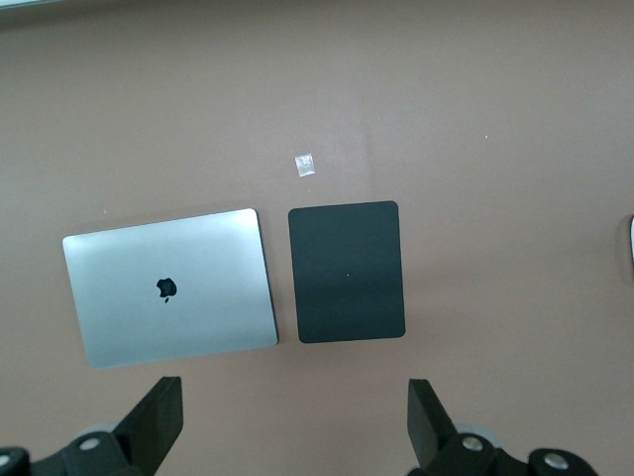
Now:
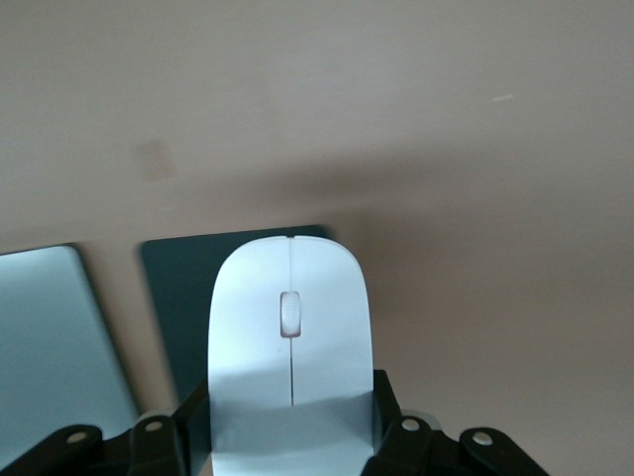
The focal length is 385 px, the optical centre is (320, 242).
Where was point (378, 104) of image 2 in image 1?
[426, 138]
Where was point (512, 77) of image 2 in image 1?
[493, 126]
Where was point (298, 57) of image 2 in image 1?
[386, 114]
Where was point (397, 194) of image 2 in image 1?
[435, 185]
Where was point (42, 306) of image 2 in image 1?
[230, 245]
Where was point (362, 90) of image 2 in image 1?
[417, 131]
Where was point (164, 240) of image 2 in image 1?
[306, 208]
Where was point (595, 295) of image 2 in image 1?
[549, 245]
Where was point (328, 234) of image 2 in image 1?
[397, 206]
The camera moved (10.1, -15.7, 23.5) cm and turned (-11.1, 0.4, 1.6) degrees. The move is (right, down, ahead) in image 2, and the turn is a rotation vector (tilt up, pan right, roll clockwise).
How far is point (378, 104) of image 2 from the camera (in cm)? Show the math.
Match in image 1: (426, 138)
Lens distortion: small
Corrected for the turn = (426, 138) rotated by (11.1, -0.4, -1.6) degrees = (427, 50)
Disparity in y = 50 - 104 = -54 px
Pixels from centre = 50 - 242 = -192 px
Depth = (focal length * move down - pixels from centre * move ahead) / disparity = (385 * (-15.7) - (-192) * 23.5) / (-54) = (-6044.5 - (-4512)) / (-54) = -1532.5 / (-54) = 28.4 cm
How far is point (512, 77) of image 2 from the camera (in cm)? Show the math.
Match in image 1: (493, 126)
Lens distortion: small
Corrected for the turn = (493, 126) rotated by (11.1, -0.4, -1.6) degrees = (500, 34)
Disparity in y = 34 - 77 = -43 px
Pixels from centre = 34 - 242 = -208 px
Depth = (focal length * move down - pixels from centre * move ahead) / disparity = (385 * (-15.7) - (-208) * 23.5) / (-43) = (-6044.5 - (-4888)) / (-43) = -1156.5 / (-43) = 26.9 cm
